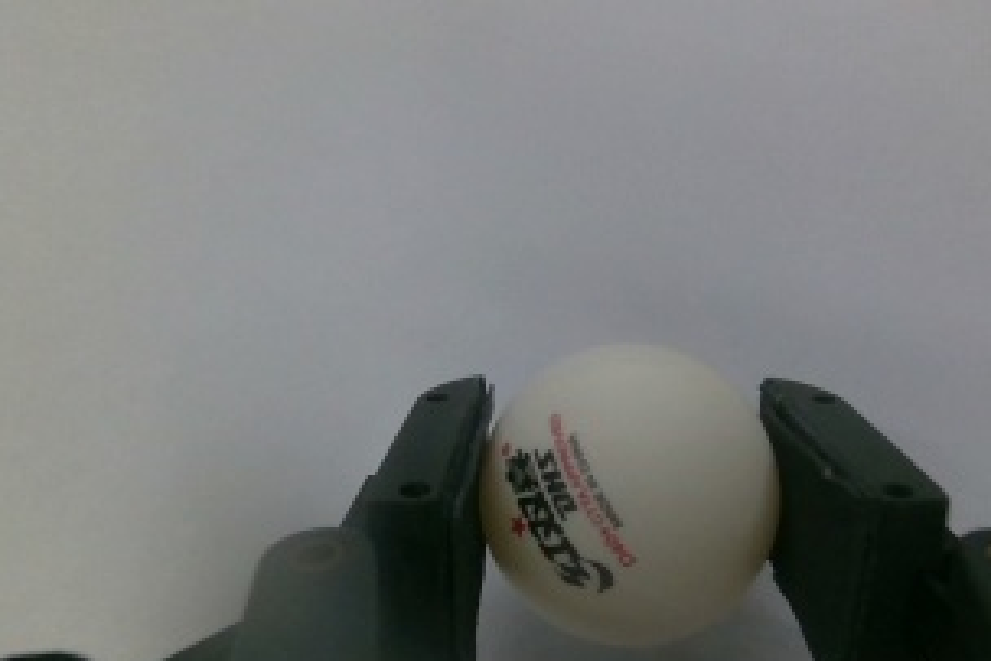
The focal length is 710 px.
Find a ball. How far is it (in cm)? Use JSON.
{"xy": [630, 496], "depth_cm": 6.8}
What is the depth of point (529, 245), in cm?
16.4
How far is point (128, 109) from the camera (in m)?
0.204
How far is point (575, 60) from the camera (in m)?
0.209
